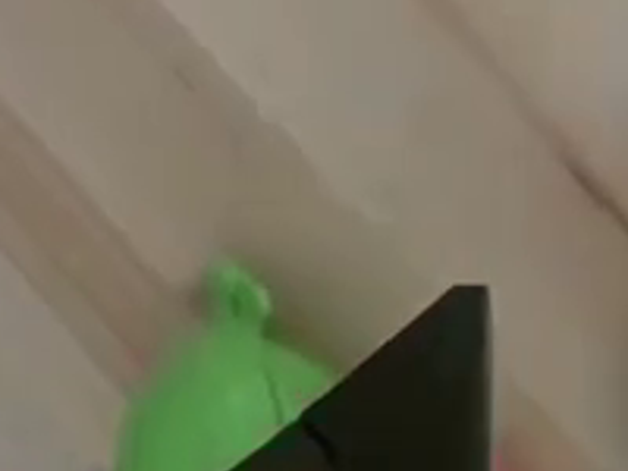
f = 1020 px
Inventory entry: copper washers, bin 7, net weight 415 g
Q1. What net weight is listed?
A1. 415 g

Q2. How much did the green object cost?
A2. The photo can't tell me its price.

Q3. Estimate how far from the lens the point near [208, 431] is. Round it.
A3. approx. 0.20 m

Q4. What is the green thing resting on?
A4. a pale beige surface

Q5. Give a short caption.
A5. Blurry close-up of a rounded green object

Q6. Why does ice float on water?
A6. Ice is less dense than liquid water.

